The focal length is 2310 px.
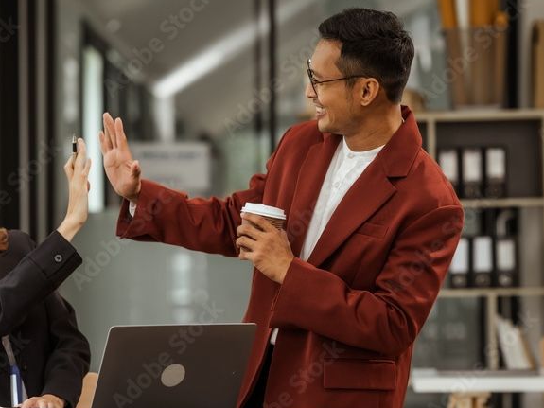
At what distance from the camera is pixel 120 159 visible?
15.9 ft

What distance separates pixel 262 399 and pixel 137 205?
1.70 ft

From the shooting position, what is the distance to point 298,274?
433cm

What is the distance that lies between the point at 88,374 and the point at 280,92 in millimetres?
6358

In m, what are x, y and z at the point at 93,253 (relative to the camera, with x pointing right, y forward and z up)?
(-0.87, 11.26, -0.24)

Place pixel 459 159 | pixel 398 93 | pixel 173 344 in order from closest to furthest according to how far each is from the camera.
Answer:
1. pixel 173 344
2. pixel 398 93
3. pixel 459 159

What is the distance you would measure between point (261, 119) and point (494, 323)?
196 centimetres

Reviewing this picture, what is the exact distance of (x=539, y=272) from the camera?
408 inches

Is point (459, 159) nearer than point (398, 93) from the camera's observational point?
No

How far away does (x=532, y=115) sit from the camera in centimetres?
975

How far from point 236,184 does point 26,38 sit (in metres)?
1.26

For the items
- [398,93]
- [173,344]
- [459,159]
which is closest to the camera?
[173,344]

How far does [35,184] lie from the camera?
37.6 ft

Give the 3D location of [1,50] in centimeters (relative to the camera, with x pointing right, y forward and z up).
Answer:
(-131, 1120, 74)

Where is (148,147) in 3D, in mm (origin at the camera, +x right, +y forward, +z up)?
(-609, 11350, 279)

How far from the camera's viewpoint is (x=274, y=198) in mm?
4881

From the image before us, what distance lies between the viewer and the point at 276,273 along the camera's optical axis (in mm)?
4351

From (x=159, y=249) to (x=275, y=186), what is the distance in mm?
6422

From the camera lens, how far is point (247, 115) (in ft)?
37.4

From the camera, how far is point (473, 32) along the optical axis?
984cm

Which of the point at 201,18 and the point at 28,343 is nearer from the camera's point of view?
the point at 28,343

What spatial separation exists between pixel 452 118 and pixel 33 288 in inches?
215

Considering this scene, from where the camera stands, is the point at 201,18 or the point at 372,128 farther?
the point at 201,18
